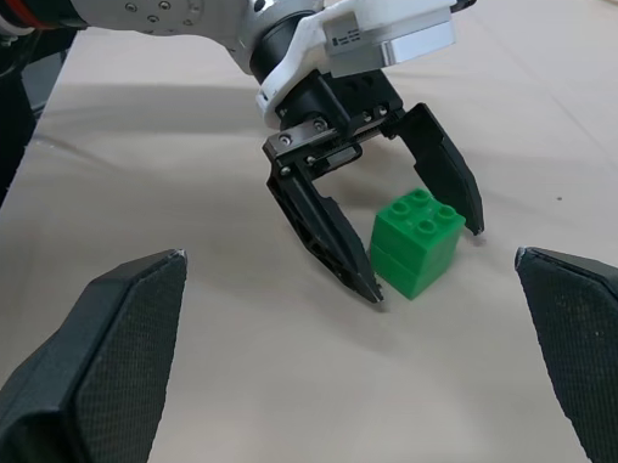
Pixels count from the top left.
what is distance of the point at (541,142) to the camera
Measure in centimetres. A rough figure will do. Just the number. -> 33
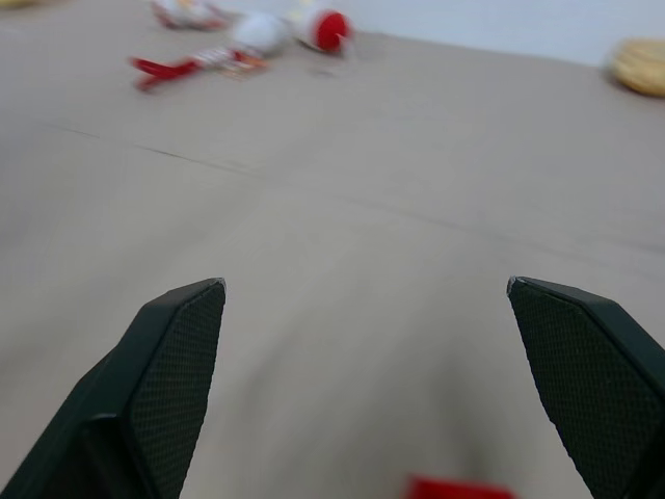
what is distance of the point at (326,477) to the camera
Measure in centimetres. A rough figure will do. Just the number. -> 14
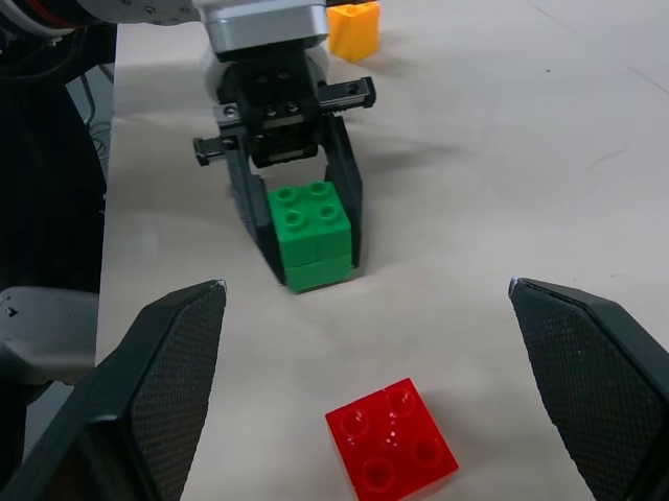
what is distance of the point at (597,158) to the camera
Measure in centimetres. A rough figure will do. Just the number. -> 25
